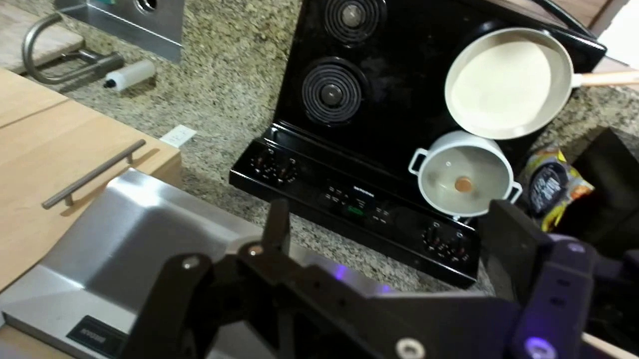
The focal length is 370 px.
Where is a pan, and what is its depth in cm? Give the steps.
Position in the image: (508, 85)
Opposite edges: (514, 27), (555, 116)
Size in the image = sqrt((555 - 514)^2 + (116 - 27)^2) = 98 px
Actual size: about 25.4 cm
Distance from the camera = focal length * actual size / size in the image = 370 * 25.4 / 98 = 95.9 cm
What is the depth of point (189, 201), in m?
0.440
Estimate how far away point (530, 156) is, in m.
1.105
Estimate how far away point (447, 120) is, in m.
1.106
